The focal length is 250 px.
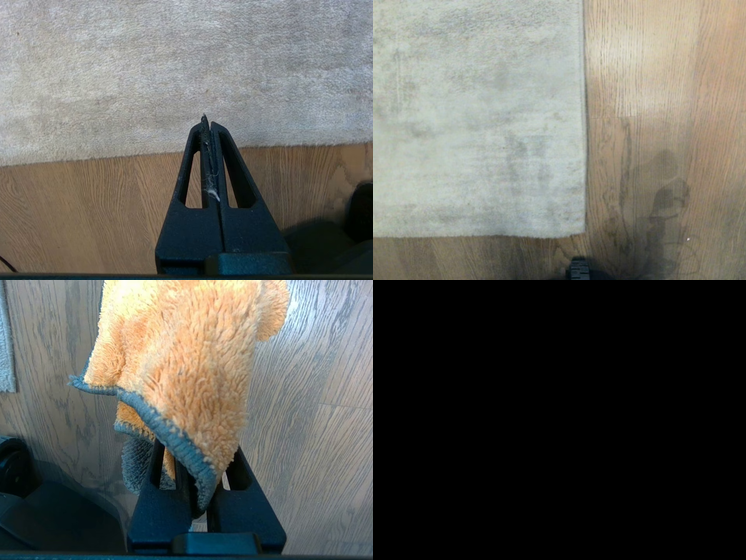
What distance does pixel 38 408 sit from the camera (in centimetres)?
45.3

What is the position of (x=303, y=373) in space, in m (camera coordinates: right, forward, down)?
(0.191, 0.423, -0.077)

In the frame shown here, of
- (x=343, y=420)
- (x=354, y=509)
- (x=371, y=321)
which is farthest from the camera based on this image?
(x=354, y=509)

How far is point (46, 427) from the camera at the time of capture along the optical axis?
46.9 cm

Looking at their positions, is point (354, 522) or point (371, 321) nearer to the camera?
point (371, 321)

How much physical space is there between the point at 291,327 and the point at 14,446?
52.1 cm

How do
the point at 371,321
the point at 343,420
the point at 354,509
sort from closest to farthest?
the point at 371,321 < the point at 343,420 < the point at 354,509

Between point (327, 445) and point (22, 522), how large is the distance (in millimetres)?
533

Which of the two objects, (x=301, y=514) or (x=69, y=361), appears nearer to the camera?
(x=69, y=361)

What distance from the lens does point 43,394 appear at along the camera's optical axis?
442 mm

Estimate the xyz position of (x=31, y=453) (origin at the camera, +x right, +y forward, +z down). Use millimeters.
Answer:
(-320, 495, 70)

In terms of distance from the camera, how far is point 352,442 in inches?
18.79

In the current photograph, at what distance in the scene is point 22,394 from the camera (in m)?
0.441

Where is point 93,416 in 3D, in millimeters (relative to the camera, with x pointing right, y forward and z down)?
(-175, 458, -8)

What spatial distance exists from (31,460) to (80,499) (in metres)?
0.130

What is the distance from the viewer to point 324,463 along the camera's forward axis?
1.628 ft

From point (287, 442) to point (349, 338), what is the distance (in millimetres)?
198

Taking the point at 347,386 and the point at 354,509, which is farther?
the point at 354,509

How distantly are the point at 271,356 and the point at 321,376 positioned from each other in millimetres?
93

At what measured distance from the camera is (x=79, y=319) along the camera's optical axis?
0.389m

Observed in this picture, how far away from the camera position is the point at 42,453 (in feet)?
1.620

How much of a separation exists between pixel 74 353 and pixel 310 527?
0.599 metres

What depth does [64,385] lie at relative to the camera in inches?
17.09
